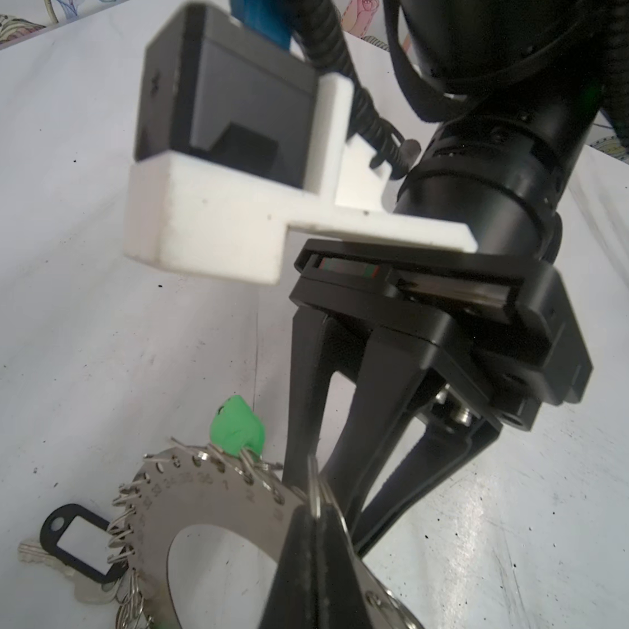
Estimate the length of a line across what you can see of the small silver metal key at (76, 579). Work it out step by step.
Physical size ≈ 5.4 cm
Edges: (18, 548), (113, 600)
Apparent size = √((113 - 18)² + (600 - 548)²) = 108 px
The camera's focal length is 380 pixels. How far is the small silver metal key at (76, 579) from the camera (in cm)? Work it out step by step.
Depth = focal length × physical size / apparent size = 380 × 5.4 / 108 = 19.0 cm
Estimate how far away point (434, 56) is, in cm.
12.2
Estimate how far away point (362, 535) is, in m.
0.130
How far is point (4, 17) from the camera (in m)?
0.413
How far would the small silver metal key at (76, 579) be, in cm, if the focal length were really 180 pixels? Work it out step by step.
Depth = focal length × physical size / apparent size = 180 × 5.4 / 108 = 9.0 cm
